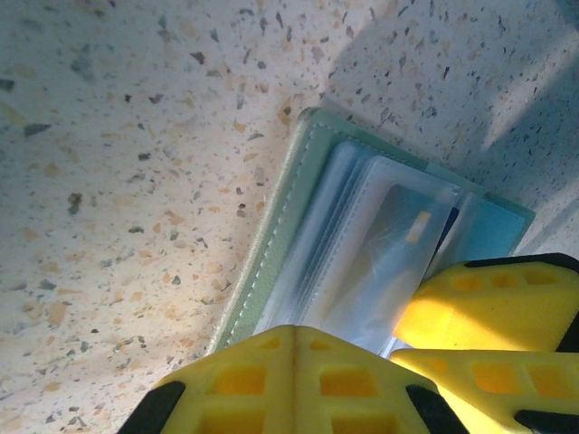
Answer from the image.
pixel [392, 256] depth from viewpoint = 115 mm.
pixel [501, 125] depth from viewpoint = 135 mm.
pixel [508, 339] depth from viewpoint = 121 mm.
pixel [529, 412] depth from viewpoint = 80 mm.
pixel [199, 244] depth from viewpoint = 83 mm.
